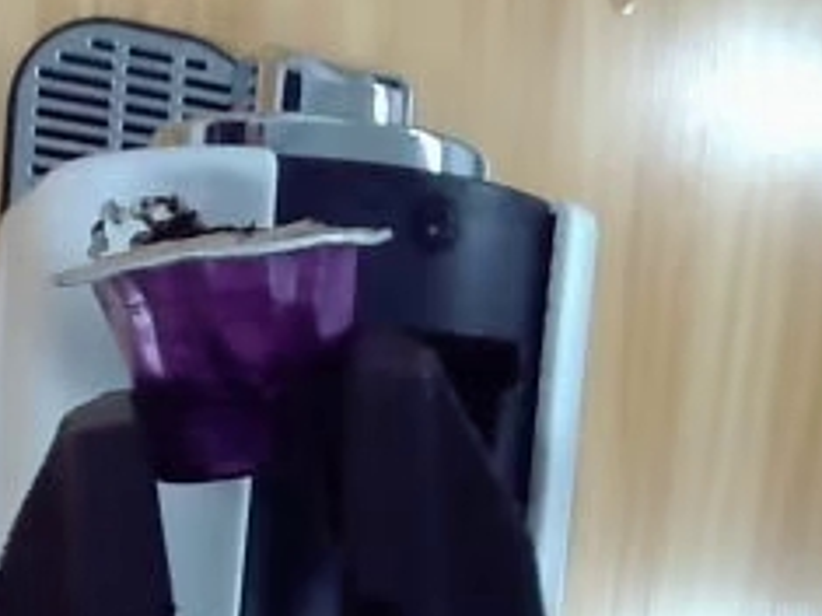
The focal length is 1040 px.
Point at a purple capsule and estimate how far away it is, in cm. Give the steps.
Position in the image: (232, 334)
Edges: (218, 232), (262, 462)
Apparent size = √((262 - 218)² + (462 - 232)²) = 234 px
Real size ≈ 2.6 cm
Depth = focal length × real size / apparent size = 1040 × 2.6 / 234 = 11.6 cm
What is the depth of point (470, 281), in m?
0.159
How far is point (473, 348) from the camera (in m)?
0.162
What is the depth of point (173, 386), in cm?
11.4
